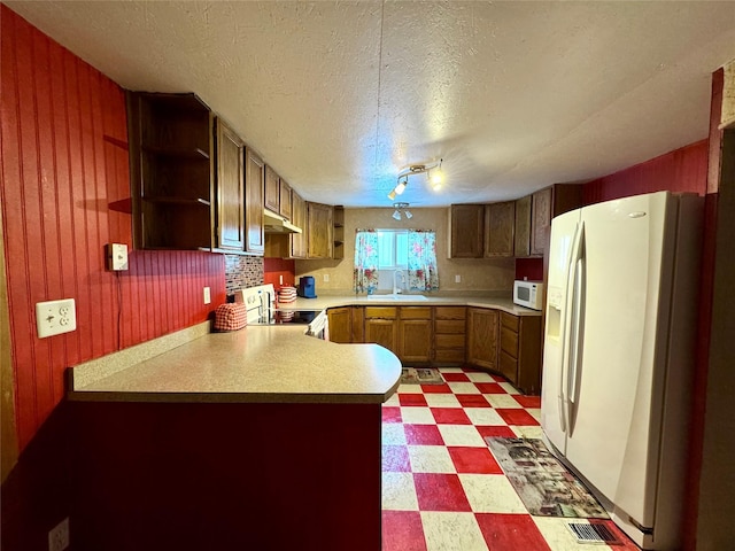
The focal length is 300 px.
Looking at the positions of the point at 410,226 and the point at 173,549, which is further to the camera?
the point at 410,226

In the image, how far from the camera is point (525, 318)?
9.69ft

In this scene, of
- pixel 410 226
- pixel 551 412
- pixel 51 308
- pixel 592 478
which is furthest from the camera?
pixel 410 226

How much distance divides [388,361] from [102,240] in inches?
51.7

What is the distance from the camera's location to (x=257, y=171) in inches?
81.4

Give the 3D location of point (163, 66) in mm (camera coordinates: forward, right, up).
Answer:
(1130, -776, 797)

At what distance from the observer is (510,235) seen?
140 inches

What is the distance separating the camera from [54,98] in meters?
1.02

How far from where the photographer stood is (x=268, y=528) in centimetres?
118

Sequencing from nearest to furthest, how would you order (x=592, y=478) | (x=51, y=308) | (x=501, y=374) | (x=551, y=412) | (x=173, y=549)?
(x=51, y=308)
(x=173, y=549)
(x=592, y=478)
(x=551, y=412)
(x=501, y=374)

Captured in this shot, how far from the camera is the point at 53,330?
102 centimetres

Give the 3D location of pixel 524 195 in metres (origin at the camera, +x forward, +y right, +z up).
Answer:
(3.31, 1.75, 0.89)

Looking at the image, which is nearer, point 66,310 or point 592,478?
point 66,310

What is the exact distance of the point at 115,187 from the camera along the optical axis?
1.26 meters

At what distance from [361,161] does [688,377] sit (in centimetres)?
215

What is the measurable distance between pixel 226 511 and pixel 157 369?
2.13 ft

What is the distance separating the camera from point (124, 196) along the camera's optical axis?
130cm

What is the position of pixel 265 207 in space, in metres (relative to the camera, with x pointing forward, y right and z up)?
(2.23, -0.76, 0.51)

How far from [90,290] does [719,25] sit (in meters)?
2.37

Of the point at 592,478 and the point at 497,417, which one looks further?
the point at 497,417

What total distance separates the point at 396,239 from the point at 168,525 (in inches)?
142

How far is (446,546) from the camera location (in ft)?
4.56

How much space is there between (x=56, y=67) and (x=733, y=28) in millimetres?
2248
